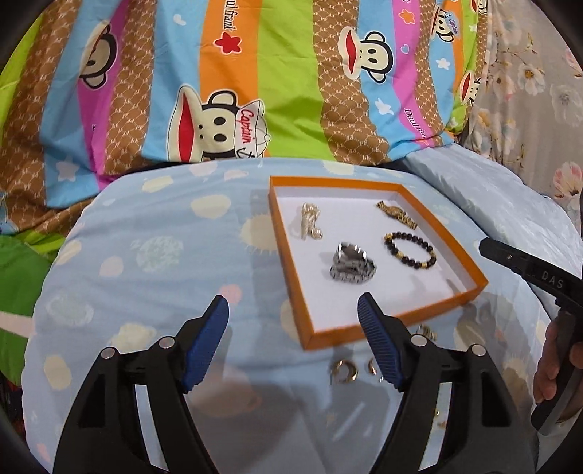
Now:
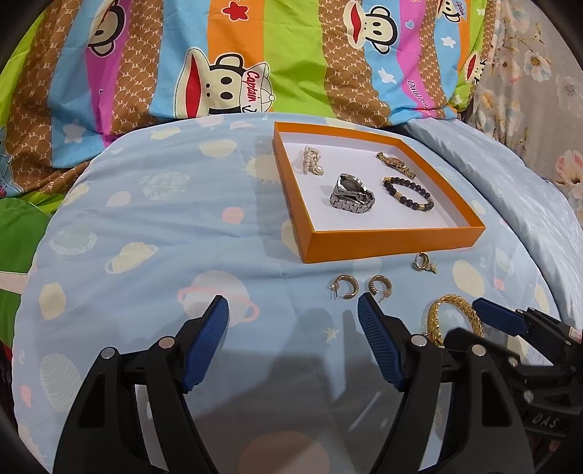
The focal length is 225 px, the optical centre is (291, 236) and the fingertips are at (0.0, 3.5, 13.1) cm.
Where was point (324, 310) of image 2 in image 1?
[323, 395]
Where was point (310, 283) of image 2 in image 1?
[310, 370]
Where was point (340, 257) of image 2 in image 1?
[339, 342]
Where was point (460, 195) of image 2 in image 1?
[462, 247]
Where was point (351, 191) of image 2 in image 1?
[352, 261]
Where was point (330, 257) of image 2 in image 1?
[330, 342]
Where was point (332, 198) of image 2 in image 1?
[332, 271]
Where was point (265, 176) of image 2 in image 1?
[261, 245]
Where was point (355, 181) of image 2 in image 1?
[356, 250]
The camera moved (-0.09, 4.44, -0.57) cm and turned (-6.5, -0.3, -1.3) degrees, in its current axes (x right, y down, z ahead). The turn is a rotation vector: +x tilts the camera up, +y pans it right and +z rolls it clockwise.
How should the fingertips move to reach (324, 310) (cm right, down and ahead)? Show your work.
In image 1: (323, 395)
Lens distortion: too large to triangulate
Depth by eye ≈ 13.7 cm
Right of the camera ≈ 2.1 cm
Down from the camera ≈ 4.7 cm
Offset = (right, down, depth) − fingertips = (2.1, 4.7, 13.7) − (0.0, 3.5, 13.1) = (2.1, 1.2, 0.6) cm
Between the fingers? maybe
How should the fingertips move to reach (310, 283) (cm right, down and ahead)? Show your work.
In image 1: (310, 370)
Lens distortion: too large to triangulate
Depth by eye ≈ 14.9 cm
Right of the camera = (x − centre x) × depth / focal length = (310 − 291) × 14.9 / 225 = 1.3 cm
Down from the camera = (y − centre y) × depth / focal length = (283 − 236) × 14.9 / 225 = 3.1 cm
Offset = (right, down, depth) − fingertips = (1.3, 3.1, 14.9) − (0.0, 3.5, 13.1) = (1.3, -0.4, 1.8) cm
Between the fingers? no
